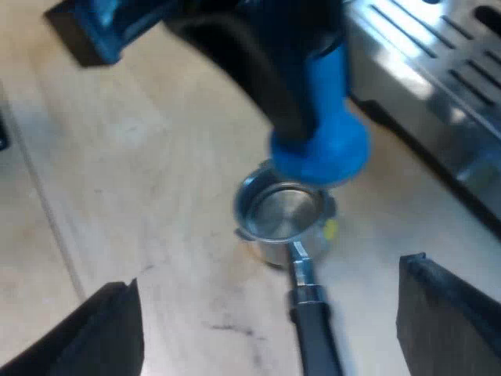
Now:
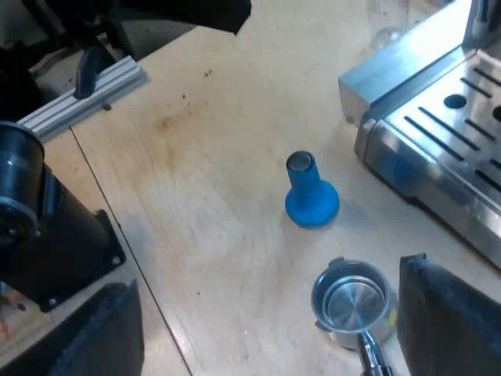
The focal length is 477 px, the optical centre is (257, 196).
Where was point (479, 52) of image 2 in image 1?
out of view
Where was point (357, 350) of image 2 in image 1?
[285, 267]
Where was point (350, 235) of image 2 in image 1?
hidden
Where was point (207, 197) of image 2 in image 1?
[122, 84]
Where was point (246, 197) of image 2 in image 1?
[171, 88]
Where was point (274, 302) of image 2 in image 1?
[191, 209]
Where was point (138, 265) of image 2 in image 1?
[24, 153]
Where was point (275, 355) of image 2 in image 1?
[186, 267]
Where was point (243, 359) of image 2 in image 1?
[144, 269]
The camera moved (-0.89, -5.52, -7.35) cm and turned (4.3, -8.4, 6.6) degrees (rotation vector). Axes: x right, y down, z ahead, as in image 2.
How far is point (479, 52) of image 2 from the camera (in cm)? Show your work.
In image 1: out of view, so can't triangulate
Estimated depth ≈ 43.4 cm
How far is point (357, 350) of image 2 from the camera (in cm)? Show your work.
In image 1: (285, 267)
Lens distortion: small
With the camera's turn undone = (285, 267) rotated by (-4.3, 8.4, -6.6) degrees = (368, 298)
Disparity in y = 298 - 350 = -52 px
Pixels from centre = 298 - 196 = 102 px
Depth = (focal length × move down - pixels from centre × move ahead) / disparity = (477 × (-5.52) - 102 × (-7.35)) / (-52) = (-2633.04 - (-749.7)) / (-52) = -1883.34 / (-52) = 36.2 cm
